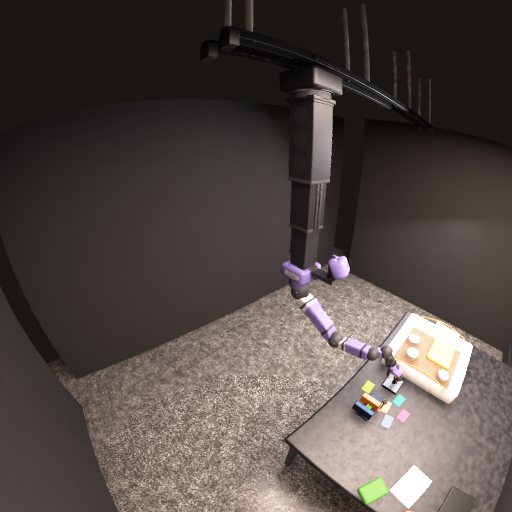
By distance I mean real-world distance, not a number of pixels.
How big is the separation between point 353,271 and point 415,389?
2.76 m

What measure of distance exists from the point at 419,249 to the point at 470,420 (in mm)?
2394

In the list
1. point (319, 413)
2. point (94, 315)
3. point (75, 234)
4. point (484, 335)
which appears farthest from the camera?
point (484, 335)

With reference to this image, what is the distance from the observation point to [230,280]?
9.276ft

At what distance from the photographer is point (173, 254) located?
7.331 ft

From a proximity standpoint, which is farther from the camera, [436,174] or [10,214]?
[436,174]

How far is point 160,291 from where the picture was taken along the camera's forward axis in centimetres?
227.8

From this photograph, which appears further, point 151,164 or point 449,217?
point 449,217

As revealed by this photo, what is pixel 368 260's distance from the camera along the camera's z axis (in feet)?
11.47

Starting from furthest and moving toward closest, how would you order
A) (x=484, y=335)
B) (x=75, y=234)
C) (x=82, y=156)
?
1. (x=484, y=335)
2. (x=75, y=234)
3. (x=82, y=156)

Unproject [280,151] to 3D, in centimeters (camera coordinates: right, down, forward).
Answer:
(27.9, -119.0, 258.6)

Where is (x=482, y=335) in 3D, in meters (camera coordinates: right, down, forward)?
(3.071, 1.078, 2.146)

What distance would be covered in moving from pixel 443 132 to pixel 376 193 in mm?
1311

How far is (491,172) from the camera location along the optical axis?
1689 millimetres

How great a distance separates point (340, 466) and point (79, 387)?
8.193 ft

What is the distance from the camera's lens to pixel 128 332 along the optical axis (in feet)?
7.15

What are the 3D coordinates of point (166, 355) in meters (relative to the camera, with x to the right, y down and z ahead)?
(-0.974, 1.083, 2.371)

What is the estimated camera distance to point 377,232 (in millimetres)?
3237

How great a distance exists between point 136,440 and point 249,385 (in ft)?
3.87

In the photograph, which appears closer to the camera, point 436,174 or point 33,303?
point 33,303

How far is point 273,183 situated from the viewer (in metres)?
2.70

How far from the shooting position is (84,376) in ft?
6.40

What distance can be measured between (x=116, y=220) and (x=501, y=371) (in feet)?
11.11
